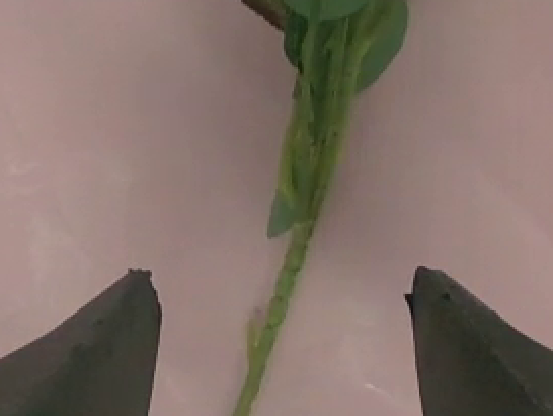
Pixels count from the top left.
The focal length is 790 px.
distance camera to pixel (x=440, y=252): 251 millimetres.
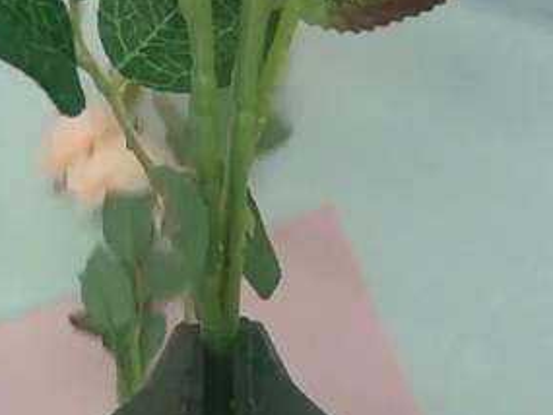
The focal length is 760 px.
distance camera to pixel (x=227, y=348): 131 millimetres.
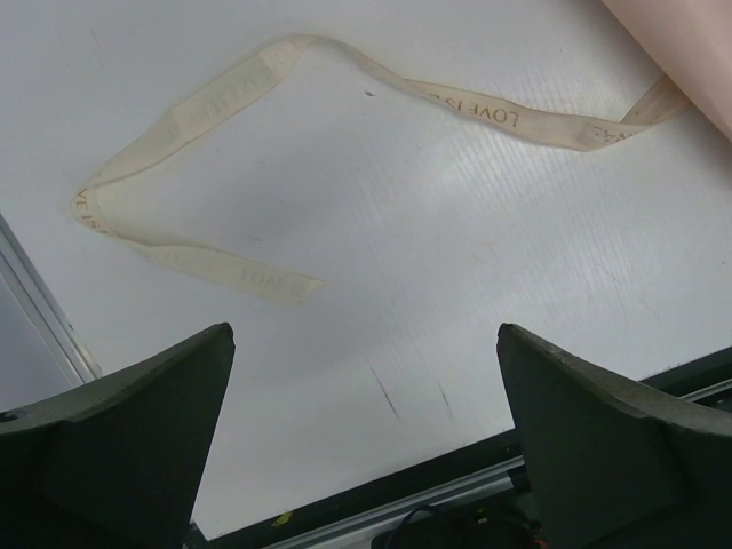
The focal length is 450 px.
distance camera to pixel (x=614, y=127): 292 millimetres.
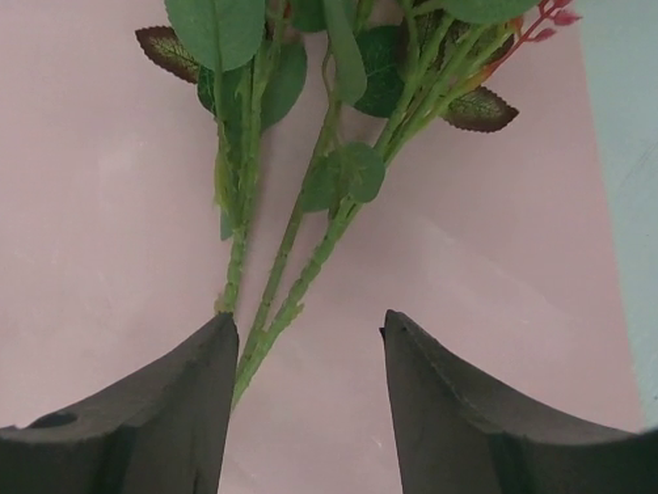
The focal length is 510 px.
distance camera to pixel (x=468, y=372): 97 millimetres.
